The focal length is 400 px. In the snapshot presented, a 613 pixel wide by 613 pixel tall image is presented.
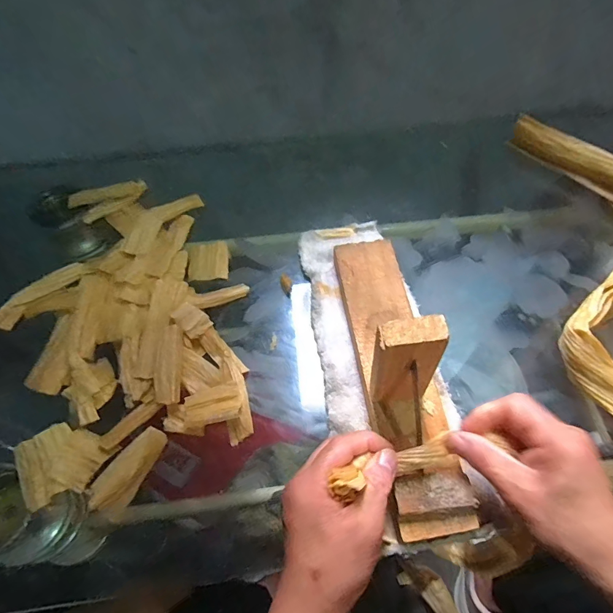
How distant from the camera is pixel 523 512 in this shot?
0.237 meters

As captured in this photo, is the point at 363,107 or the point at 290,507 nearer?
the point at 290,507

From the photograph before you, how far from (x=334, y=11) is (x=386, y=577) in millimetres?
804

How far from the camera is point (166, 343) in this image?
0.370m

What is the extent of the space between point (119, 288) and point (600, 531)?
434 mm

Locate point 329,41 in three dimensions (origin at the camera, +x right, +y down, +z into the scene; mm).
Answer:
(26, -283, 477)

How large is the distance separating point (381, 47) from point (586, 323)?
37.2cm

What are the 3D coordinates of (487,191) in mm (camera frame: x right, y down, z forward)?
(273, -169, 623)

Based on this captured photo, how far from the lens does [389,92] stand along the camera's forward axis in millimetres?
530

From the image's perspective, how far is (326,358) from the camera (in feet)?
1.217

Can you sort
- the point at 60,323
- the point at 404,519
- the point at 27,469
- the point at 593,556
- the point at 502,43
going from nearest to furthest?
the point at 593,556
the point at 404,519
the point at 27,469
the point at 60,323
the point at 502,43

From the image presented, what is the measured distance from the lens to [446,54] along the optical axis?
1.650ft

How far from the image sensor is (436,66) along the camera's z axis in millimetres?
512

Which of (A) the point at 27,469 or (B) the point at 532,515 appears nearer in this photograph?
(B) the point at 532,515

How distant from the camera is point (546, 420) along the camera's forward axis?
0.249 m

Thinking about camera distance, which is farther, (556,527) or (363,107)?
(363,107)

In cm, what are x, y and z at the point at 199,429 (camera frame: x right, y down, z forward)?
(-9.0, 10.6, 33.5)

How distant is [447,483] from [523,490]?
0.054 meters

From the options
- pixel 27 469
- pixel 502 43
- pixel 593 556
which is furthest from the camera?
pixel 502 43

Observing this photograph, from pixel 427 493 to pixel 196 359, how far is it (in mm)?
225

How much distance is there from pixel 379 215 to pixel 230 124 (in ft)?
0.802

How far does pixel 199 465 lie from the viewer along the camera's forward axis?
563 mm

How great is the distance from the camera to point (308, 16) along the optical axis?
1.497ft
